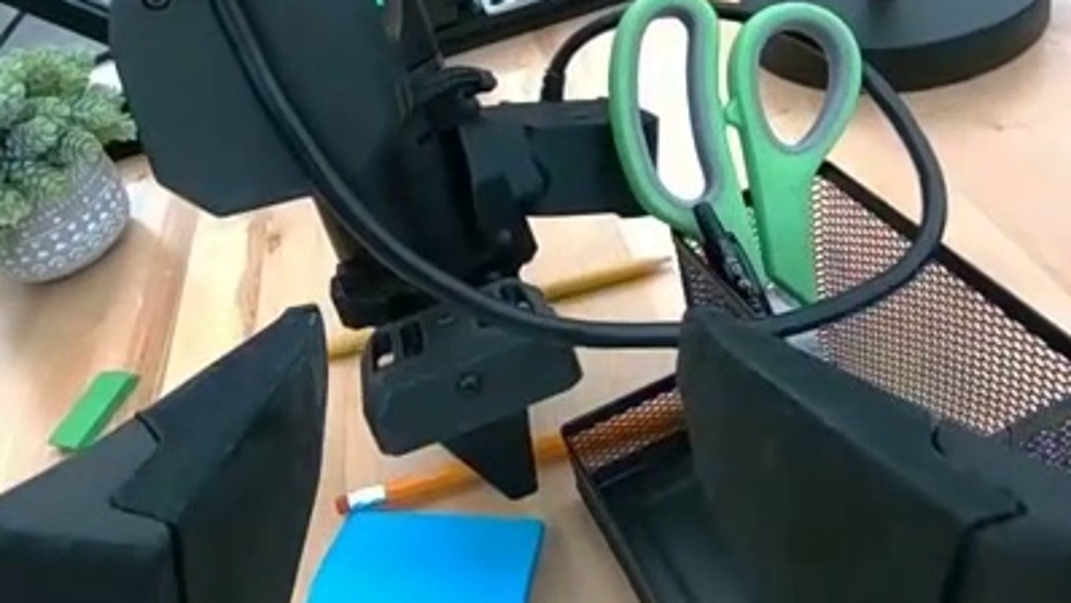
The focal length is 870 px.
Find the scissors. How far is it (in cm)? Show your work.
Position in the image: (781, 165)
Edge pixels: (609, 109), (825, 156)
Apparent span = √((825 - 609)² + (156 - 109)²) = 221 px
Actual span ≈ 6.4 cm
Depth = focal length · actual span / apparent span = 870 · 6.4 / 221 = 25.2 cm
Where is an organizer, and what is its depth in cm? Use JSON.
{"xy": [1015, 380], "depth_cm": 21.4}
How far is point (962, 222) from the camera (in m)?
0.36
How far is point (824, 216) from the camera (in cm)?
26.9
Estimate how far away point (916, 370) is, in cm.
24.3
